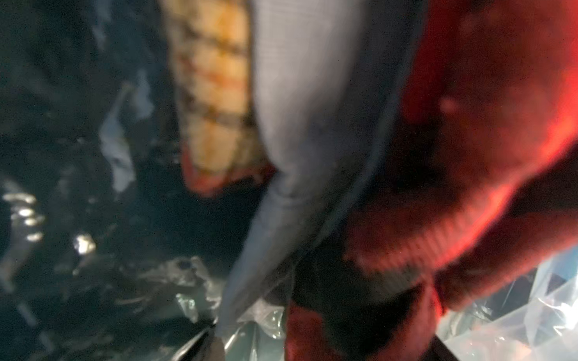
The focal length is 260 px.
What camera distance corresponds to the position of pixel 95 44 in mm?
51

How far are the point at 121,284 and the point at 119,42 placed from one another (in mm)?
56

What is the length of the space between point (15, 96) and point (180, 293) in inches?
2.48

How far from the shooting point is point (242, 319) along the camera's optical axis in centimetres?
11.4

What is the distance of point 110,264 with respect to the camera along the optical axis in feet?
0.233

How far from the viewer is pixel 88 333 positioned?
0.254 feet

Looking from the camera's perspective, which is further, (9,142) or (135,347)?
(135,347)

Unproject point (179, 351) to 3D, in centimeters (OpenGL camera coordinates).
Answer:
(-3.7, -5.5, -9.9)

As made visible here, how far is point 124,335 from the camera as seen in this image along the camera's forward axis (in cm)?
8.6

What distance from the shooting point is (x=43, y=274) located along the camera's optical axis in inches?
2.52

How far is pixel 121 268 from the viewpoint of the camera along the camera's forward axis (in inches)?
2.87

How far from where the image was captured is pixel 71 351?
0.250 ft

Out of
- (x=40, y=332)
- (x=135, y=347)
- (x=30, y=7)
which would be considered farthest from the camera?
(x=135, y=347)

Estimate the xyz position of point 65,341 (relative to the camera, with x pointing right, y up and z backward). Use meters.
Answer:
(-0.055, -0.037, -0.074)

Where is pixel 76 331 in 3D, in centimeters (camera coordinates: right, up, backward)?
(-5.3, -3.6, -7.5)

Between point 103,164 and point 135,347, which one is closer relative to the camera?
point 103,164

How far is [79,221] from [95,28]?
0.122ft

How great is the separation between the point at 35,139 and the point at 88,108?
0.010m

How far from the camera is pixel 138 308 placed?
8.4 centimetres

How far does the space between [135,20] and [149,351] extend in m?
0.091

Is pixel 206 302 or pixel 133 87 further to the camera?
pixel 206 302

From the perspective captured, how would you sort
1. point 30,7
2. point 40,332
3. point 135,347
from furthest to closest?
point 135,347 → point 40,332 → point 30,7
